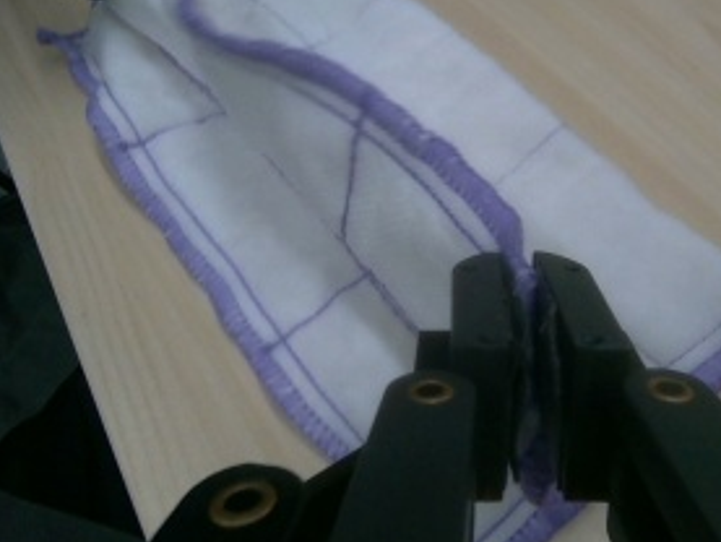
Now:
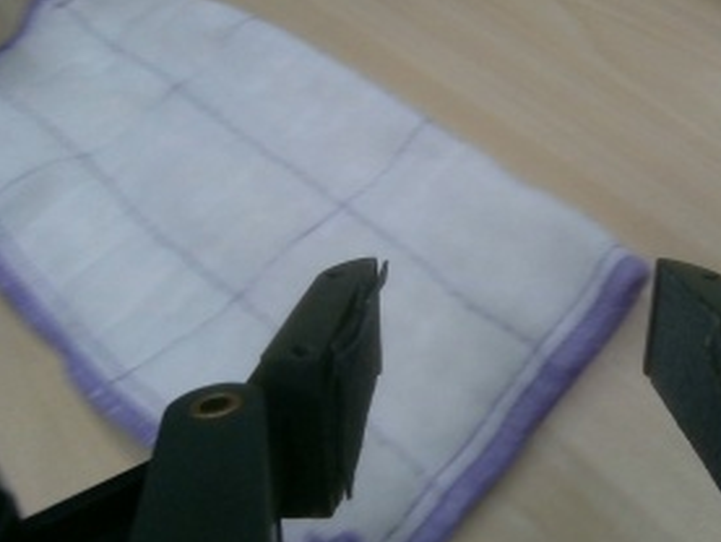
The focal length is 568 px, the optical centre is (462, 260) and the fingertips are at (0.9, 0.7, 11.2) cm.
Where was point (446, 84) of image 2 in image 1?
[585, 92]
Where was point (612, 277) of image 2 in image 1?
out of view
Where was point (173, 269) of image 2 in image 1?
[308, 236]
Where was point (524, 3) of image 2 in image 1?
[668, 21]
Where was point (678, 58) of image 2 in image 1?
out of view
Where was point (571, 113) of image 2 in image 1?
[710, 144]
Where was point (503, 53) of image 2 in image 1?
[644, 70]
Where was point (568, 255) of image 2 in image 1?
[704, 287]
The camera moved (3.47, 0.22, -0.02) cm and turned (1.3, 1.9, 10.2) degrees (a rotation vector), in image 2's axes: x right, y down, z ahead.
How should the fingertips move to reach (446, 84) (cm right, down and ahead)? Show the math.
Match in image 1: (585, 92)
Lens distortion: small
Without the rotation = (585, 92) rotated by (-1.3, -1.9, -10.2) degrees = (535, 90)
Shift in x = 535 - 446 = 89 px
Pixels from centre = 535 - 462 = 73 px
Depth = (focal length * move right - pixels from centre * move ahead) / shift = (568 * 3.47 - 73 * (-0.02)) / 89 = (1970.96 - (-1.46)) / 89 = 1972.42 / 89 = 22.2 cm
Right of the camera = (x - centre x) * depth / focal length = (446 - 462) * 22.2 / 568 = -0.6 cm
Down from the camera = (y - centre y) * depth / focal length = (84 - 260) * 22.2 / 568 = -6.9 cm
Offset = (right, down, depth) - fingertips = (-0.6, -6.9, 22.2) - (0.9, 0.7, 11.2) = (-1.5, -7.6, 11.0) cm
Between the fingers? no
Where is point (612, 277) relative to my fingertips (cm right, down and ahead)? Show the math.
Match in image 1: out of view, so can't triangulate
Estimated depth: about 17.2 cm
Right of the camera = (x - centre x) * depth / focal length = (612 - 462) * 17.2 / 568 = 4.5 cm
Down from the camera = (y - centre y) * depth / focal length = (277 - 260) * 17.2 / 568 = 0.5 cm
Offset = (right, down, depth) - fingertips = (4.5, 0.5, 17.2) - (0.9, 0.7, 11.2) = (3.6, -0.2, 6.0) cm
Between the fingers? no
